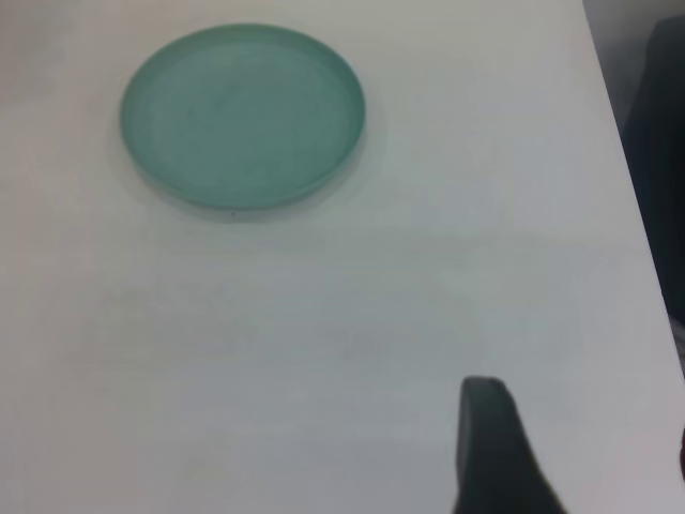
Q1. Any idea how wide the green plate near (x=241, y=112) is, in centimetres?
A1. About 20.2 cm.

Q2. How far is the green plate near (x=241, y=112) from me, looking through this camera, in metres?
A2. Maybe 0.558 m.

